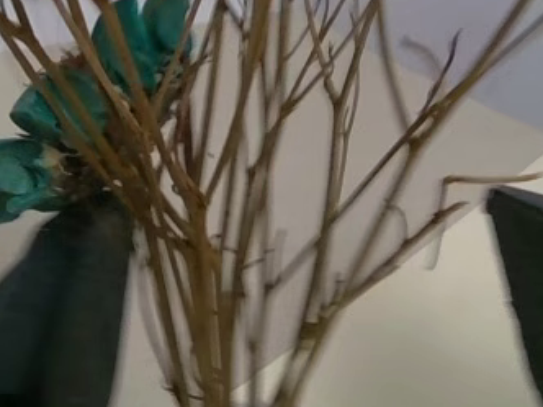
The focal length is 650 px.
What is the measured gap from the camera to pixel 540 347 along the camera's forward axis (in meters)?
0.09

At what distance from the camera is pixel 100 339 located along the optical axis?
0.282ft

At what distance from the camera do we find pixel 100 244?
8.5 centimetres

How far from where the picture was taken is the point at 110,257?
0.09m

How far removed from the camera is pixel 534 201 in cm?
9.4

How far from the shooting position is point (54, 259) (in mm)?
80

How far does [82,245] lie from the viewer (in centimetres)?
8.3
